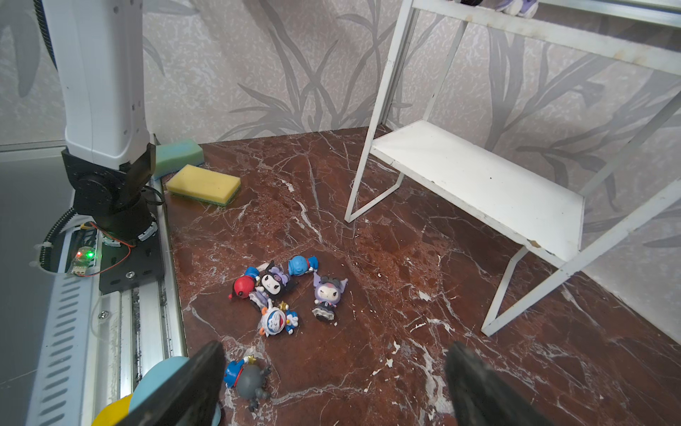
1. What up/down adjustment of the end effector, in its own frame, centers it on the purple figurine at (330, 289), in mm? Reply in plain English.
The gripper's vertical error to the purple figurine at (330, 289), expressed in its own frame, is 154 mm down.
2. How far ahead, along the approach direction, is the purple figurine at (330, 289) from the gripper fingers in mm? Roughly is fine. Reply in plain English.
Counting only the direction the gripper points, the purple figurine at (330, 289) is ahead of the jaw tips by 198 mm.
